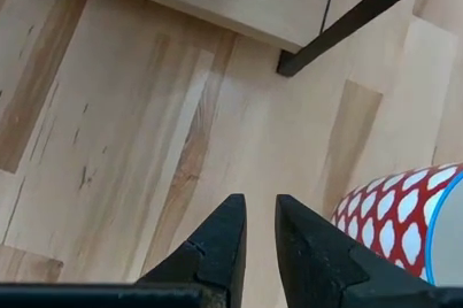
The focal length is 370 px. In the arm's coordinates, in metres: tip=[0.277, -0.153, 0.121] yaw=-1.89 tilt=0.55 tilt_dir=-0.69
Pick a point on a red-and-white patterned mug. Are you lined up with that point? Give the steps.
Red-and-white patterned mug: pixel (458, 223)
Going straight down, the gripper lands at: (202, 209)
Error right in the image ≈ 0.135 m
Error up in the image ≈ -0.008 m
Image right, in the arm's axes = (cos(yaw), sin(yaw)) = (cos(-1.89), sin(-1.89)) = (-0.314, -0.949)
Image up, in the arm's axes = (-sin(yaw), cos(yaw)) = (0.949, -0.314)
Move = error right × image right + error up × image up = 0.135 × (-0.314, -0.949) + (-0.008) × (0.949, -0.314) = (-0.050, -0.126) m
Goal = tip + move = (0.277, -0.153) + (-0.050, -0.126) = (0.227, -0.279) m
Distance to move = √((-0.050)² + (-0.126)²) = 0.136 m
Lined up (within 0.02 m)? 0.136 ≥ 0.02, so no
